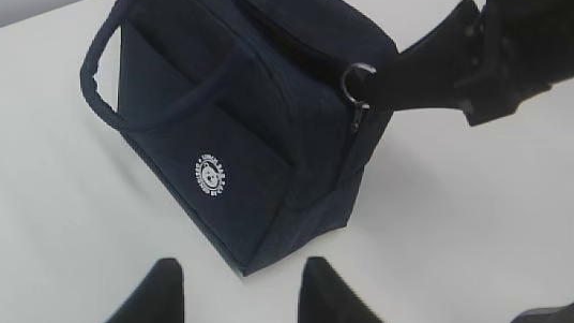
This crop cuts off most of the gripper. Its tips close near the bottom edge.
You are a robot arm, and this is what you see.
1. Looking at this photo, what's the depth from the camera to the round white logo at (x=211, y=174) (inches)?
16.1 in.
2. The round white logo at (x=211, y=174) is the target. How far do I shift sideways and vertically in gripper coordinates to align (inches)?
Left by 0.8 in, down by 3.3 in.
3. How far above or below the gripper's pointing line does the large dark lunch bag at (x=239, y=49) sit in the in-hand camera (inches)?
Up by 0.8 in.
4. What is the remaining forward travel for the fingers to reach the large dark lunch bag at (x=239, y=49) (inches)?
9.3 in.
